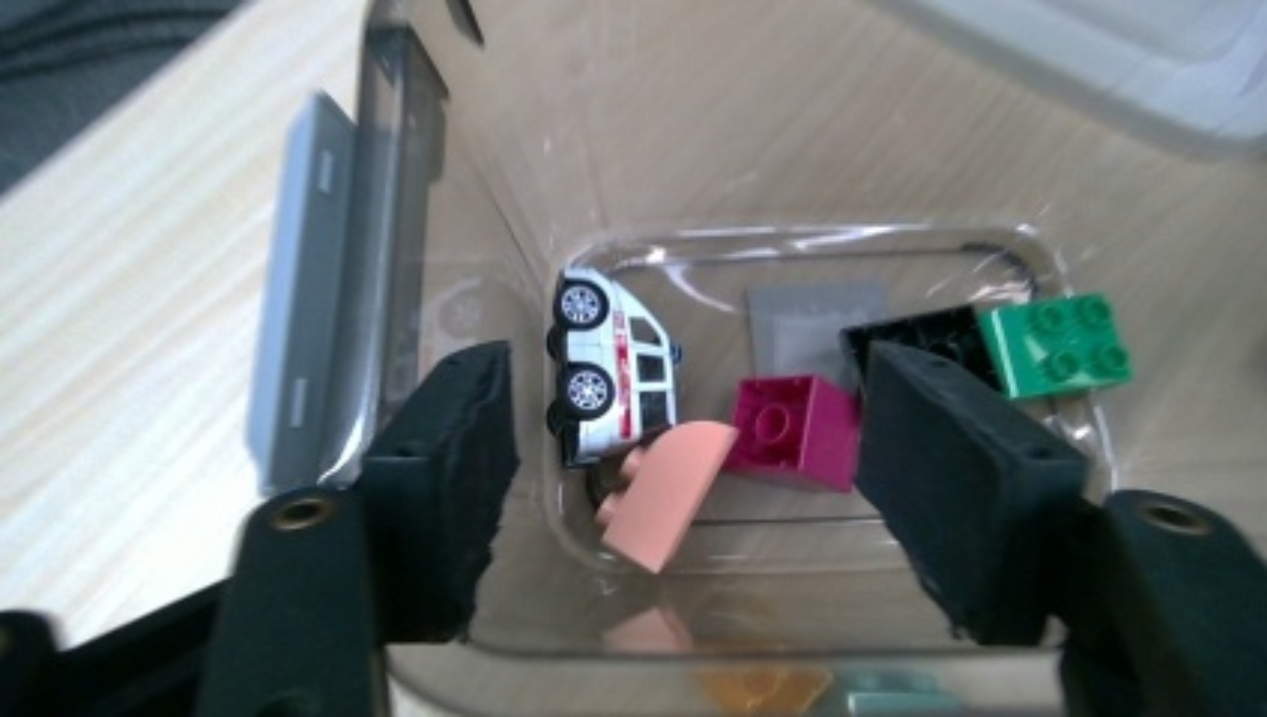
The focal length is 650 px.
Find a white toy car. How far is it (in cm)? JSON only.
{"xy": [611, 365], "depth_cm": 19.9}
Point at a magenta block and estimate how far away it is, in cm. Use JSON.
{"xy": [784, 434], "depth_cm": 20.5}
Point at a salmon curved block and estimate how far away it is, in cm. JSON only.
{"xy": [667, 494], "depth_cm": 19.5}
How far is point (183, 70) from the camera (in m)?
0.294
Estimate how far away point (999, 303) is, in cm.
24.5
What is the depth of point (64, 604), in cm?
22.6
